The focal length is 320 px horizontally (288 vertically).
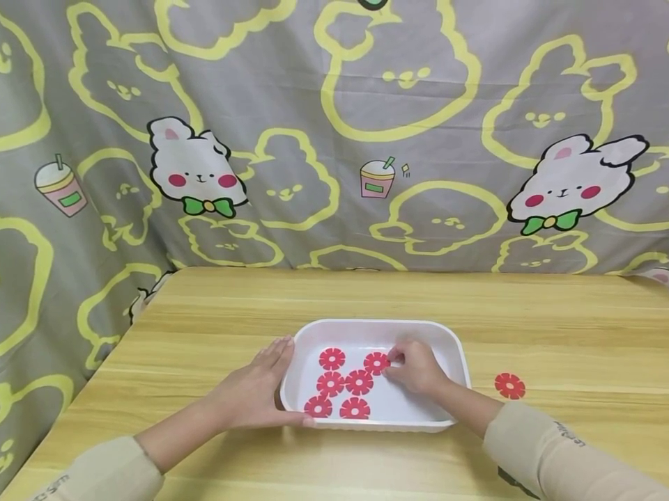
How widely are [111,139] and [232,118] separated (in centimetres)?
23.2

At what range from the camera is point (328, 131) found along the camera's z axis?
0.467 m

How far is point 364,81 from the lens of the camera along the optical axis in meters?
0.421

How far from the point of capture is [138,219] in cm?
64.2

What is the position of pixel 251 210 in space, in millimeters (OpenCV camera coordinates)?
(-146, -80, 595)

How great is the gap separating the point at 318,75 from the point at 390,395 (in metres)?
0.494

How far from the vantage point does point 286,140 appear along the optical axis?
489 mm

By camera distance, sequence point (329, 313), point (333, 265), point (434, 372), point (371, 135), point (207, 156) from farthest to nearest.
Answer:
1. point (333, 265)
2. point (329, 313)
3. point (207, 156)
4. point (371, 135)
5. point (434, 372)

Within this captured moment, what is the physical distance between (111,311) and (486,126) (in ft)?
2.179

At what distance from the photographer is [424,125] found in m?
0.444

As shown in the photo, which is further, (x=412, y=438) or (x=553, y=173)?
(x=553, y=173)

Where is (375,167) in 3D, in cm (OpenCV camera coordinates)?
(6.3, -14.0, 49.2)

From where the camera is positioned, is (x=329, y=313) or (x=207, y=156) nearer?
(x=207, y=156)

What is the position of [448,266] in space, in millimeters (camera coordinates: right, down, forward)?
(230, 35, 634)

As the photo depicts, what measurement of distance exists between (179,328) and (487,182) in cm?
59.3

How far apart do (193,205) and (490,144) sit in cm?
50.8

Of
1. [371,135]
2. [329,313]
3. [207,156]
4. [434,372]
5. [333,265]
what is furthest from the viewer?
[333,265]

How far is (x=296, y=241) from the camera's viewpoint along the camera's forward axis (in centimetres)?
63.2

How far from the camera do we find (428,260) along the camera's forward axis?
0.626 m

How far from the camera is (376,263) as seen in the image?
2.166 ft

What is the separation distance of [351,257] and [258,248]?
7.41 inches

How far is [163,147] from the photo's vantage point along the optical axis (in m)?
0.538

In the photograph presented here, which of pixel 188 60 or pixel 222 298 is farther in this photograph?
pixel 222 298
